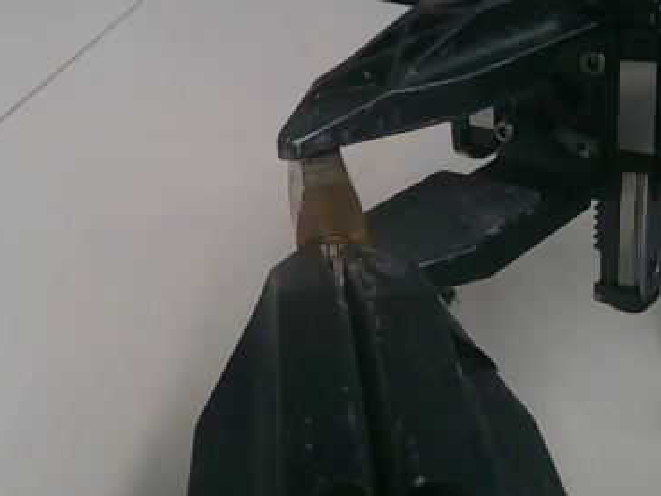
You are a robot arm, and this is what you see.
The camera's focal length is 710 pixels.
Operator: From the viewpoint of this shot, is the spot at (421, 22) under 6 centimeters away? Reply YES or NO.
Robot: NO
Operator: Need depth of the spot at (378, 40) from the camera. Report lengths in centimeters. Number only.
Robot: 12.5
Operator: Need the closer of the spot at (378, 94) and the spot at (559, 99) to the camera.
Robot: spot at (378, 94)
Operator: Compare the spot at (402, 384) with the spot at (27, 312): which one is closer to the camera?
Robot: spot at (402, 384)
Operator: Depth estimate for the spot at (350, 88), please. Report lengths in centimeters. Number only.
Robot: 11.8
